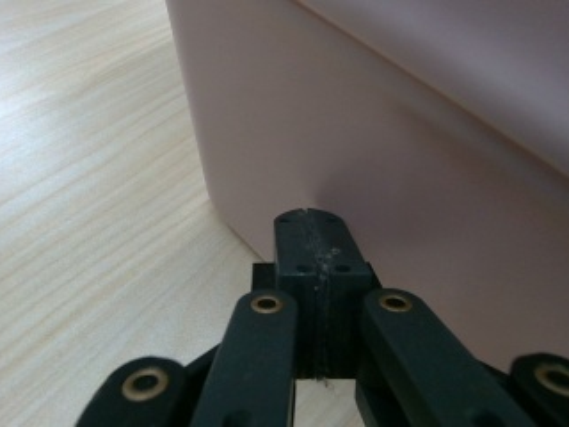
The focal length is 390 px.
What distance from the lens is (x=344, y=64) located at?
0.239ft

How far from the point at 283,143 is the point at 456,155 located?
45mm

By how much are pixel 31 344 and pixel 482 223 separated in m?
0.169

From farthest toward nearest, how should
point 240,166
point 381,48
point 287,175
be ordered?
point 240,166 > point 287,175 > point 381,48

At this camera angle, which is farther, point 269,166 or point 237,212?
point 237,212

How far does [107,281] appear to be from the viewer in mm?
169

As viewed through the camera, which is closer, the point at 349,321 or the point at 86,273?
the point at 349,321

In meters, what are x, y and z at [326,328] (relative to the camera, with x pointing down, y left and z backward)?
(0.024, -0.009, -0.080)

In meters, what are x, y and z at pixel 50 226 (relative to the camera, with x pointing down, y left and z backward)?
(0.006, 0.112, -0.181)

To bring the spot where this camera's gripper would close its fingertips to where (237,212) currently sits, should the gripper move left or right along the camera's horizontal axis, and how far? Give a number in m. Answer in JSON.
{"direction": "left", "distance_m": 0.028}

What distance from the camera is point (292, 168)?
0.105 metres

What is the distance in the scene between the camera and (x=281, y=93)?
3.51 inches

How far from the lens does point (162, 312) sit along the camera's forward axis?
0.163 meters

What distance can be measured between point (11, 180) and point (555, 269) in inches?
8.91

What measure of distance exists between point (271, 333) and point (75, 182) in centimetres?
17.2

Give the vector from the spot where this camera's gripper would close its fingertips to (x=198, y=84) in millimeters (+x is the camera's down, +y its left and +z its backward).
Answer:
(-49, 35, -9)

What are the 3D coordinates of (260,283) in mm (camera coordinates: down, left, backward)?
(16, 6, -90)

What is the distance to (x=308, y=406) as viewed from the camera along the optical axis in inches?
5.83

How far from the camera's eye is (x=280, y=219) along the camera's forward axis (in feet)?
0.347

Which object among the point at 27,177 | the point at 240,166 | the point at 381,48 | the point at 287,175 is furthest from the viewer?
the point at 27,177

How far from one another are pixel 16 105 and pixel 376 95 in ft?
0.759

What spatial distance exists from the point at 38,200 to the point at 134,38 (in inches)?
5.27

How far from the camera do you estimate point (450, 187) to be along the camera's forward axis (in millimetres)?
71

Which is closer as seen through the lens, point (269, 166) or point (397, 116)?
point (397, 116)

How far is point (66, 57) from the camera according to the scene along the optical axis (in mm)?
244

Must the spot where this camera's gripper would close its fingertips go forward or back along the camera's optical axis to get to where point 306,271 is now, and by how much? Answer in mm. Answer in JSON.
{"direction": "back", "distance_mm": 32}

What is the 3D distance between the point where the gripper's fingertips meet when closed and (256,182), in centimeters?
3.3
